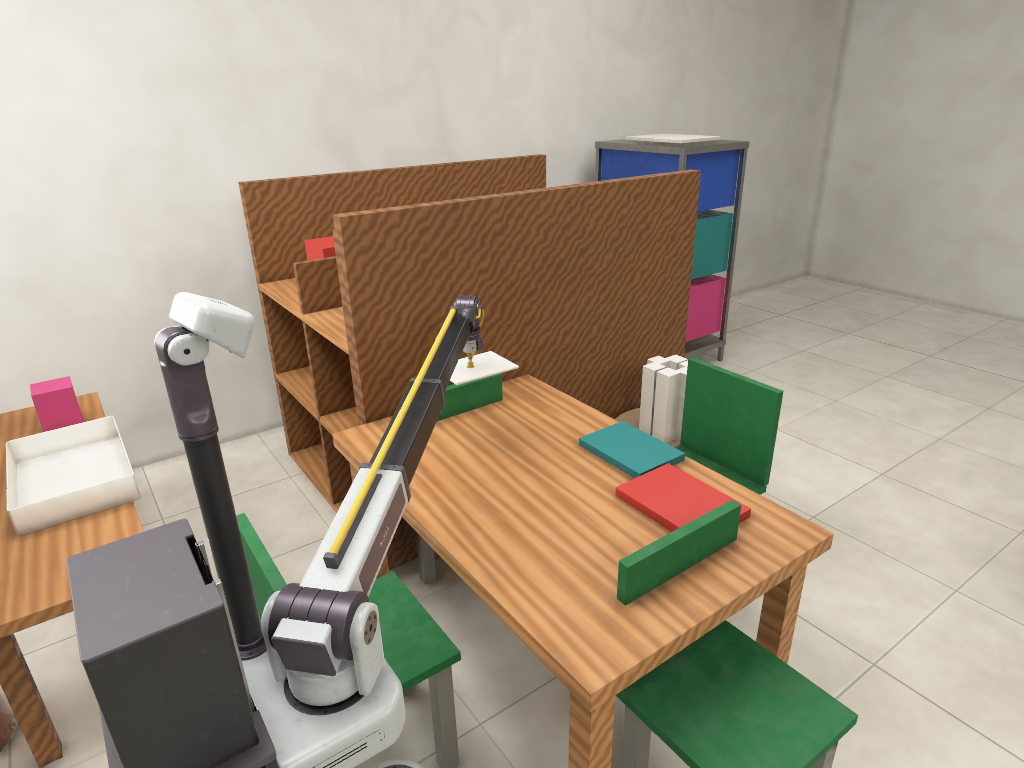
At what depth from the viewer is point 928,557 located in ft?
8.944

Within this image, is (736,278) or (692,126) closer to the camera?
(692,126)

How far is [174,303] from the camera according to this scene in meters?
1.033

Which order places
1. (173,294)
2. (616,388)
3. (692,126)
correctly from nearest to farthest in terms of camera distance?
(616,388) → (173,294) → (692,126)

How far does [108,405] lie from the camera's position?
3.349 metres

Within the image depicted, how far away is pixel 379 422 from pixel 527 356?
683 millimetres

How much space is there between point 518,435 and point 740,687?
101.1 cm

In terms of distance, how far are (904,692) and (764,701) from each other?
2.909 feet

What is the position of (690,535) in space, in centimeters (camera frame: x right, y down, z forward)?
(42.6, 36.2, 157.8)

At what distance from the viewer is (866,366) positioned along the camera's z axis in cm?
455.0

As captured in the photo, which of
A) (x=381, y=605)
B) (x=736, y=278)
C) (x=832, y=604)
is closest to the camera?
(x=381, y=605)

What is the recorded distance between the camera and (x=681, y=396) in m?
2.806

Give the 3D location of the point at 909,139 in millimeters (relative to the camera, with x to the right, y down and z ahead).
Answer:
(3386, -2083, 5627)

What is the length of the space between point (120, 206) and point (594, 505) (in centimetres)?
268.3

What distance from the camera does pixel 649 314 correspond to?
3.063 meters

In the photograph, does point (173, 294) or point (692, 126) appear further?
point (692, 126)

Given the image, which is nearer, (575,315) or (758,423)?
(758,423)

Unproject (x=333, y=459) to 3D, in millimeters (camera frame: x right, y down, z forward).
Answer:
(-796, 337, 2945)

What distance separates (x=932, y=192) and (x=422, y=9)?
451.9cm

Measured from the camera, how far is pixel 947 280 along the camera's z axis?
566.4 centimetres

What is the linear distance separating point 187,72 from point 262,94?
344mm

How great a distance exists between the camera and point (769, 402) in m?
2.309

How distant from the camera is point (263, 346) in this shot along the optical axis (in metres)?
3.714
